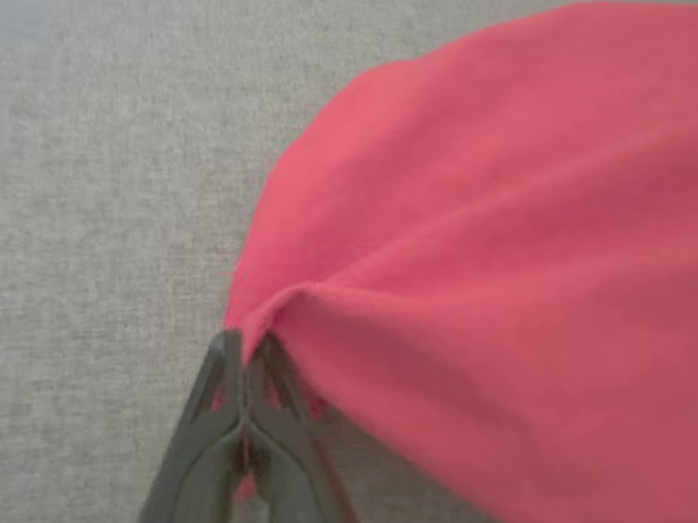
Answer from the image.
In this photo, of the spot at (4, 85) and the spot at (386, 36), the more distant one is the spot at (386, 36).
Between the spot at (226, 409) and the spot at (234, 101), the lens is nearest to the spot at (226, 409).
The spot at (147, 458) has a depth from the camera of 10.4 cm.
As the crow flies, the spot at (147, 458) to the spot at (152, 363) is 2.3 cm.
